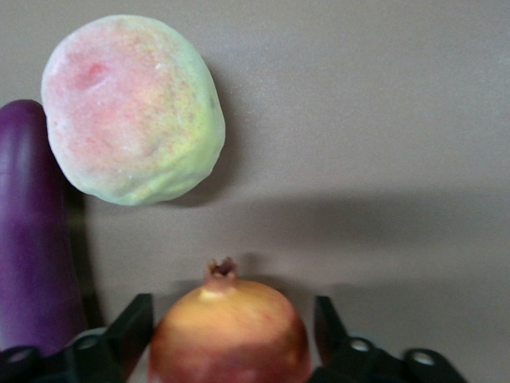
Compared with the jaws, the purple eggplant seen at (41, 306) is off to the left.
